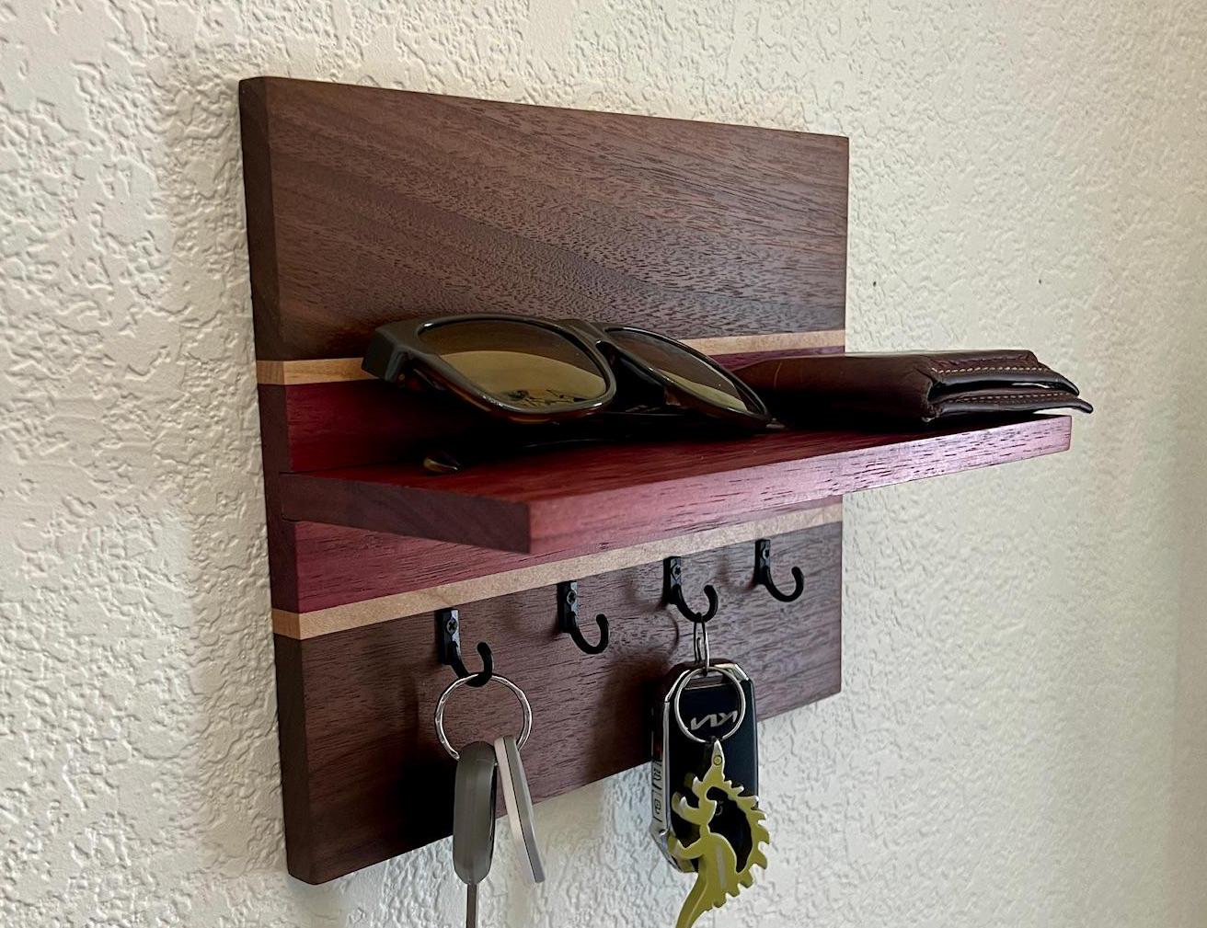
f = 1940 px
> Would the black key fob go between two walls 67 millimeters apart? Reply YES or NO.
YES
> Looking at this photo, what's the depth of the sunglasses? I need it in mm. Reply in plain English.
I'd estimate 601 millimeters.
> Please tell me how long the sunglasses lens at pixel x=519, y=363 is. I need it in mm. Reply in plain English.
That's around 60 millimeters.
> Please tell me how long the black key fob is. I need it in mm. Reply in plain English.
My estimate is 77 millimeters.
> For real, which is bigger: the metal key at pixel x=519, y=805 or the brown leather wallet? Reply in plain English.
The bigger one is the brown leather wallet.
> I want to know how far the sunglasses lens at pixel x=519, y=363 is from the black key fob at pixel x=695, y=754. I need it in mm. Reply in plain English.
That's roughly 190 millimeters.
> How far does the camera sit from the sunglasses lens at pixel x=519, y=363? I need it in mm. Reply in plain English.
Approximately 595 millimeters.
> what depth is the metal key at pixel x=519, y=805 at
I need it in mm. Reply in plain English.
Around 637 millimeters.
